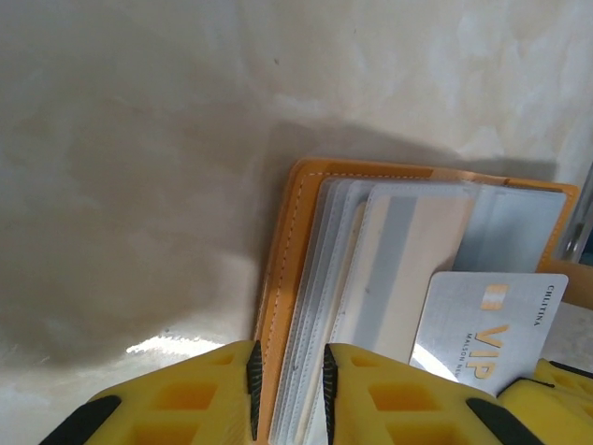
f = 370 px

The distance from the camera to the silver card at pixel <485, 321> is 6 inches.
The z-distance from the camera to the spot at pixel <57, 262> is 3 inches.
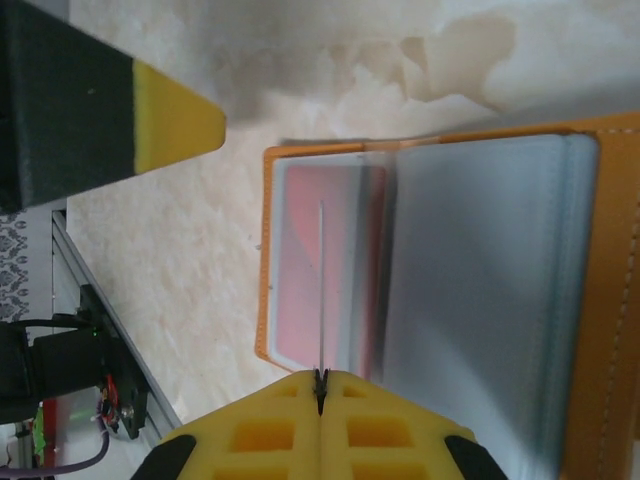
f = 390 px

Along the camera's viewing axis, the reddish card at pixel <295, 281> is 7 inches out.
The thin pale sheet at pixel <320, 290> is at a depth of 6 inches.
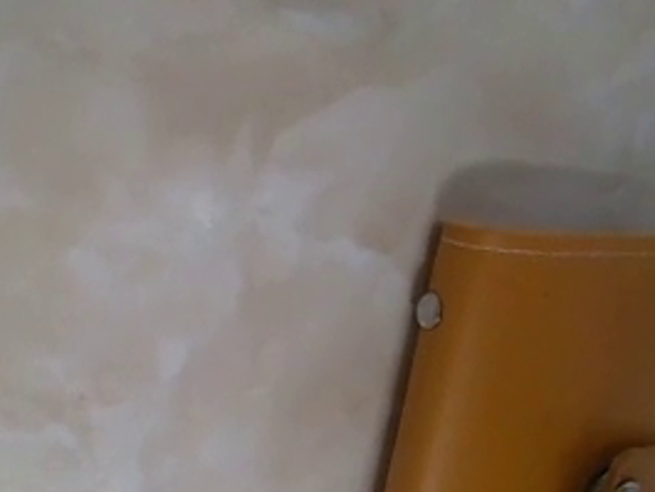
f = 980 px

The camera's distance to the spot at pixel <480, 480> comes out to 7 inches.
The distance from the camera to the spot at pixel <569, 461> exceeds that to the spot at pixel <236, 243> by 2 inches.
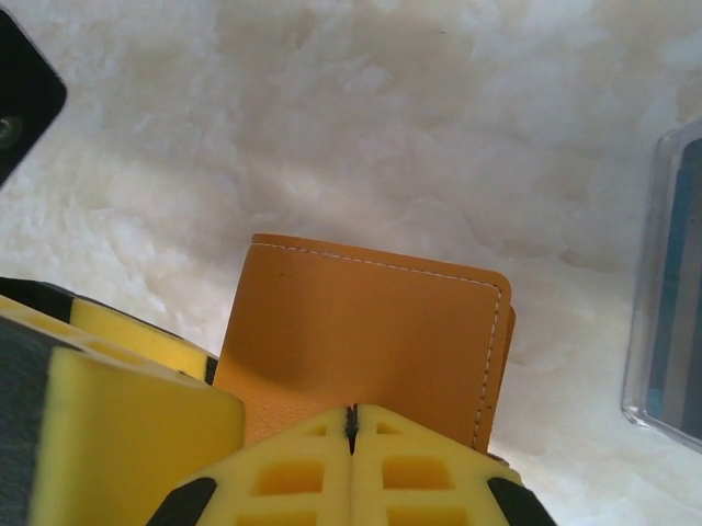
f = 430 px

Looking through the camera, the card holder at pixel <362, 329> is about 4 inches away.
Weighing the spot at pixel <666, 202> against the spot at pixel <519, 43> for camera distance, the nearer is the spot at pixel <666, 202>.
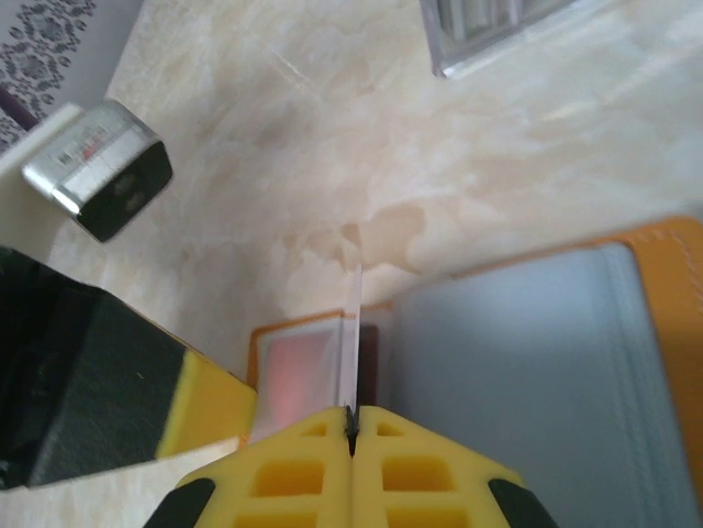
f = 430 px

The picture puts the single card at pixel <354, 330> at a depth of 6 inches.
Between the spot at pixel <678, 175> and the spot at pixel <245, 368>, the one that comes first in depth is the spot at pixel <678, 175>.
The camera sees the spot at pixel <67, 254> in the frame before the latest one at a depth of 11 inches.
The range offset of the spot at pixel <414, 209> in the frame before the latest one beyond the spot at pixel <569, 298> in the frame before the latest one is 1 inch.
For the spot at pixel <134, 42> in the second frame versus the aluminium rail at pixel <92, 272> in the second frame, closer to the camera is the spot at pixel <134, 42> in the second frame.
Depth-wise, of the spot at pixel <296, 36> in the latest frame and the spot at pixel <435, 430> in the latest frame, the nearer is the spot at pixel <435, 430> in the latest frame.
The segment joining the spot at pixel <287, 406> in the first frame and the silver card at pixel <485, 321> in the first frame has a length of 3 inches.
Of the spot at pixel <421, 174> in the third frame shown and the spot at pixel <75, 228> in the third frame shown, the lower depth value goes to the spot at pixel <75, 228> in the third frame shown.
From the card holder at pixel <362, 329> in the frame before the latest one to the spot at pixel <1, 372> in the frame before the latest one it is 3 inches.
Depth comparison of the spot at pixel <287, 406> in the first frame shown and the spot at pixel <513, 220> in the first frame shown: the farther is the spot at pixel <513, 220> in the first frame shown.
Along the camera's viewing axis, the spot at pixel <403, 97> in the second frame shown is 5 inches out.
